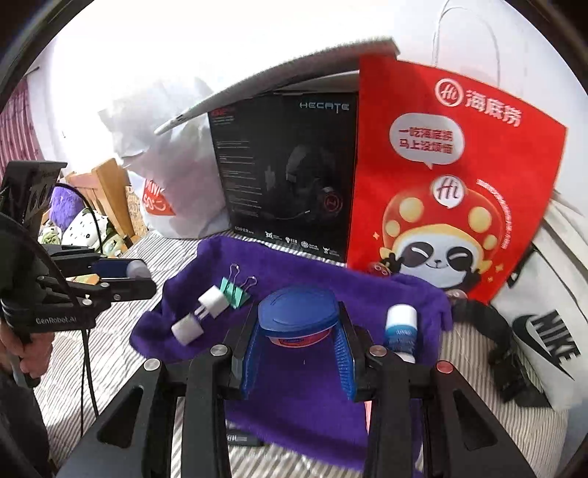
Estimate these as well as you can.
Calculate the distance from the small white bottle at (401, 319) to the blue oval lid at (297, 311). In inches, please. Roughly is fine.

7

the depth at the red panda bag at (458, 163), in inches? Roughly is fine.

6

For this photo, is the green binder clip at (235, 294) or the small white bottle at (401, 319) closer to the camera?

small white bottle

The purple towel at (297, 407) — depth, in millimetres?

184

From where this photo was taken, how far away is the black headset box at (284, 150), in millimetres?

255

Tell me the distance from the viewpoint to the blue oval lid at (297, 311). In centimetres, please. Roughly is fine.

10

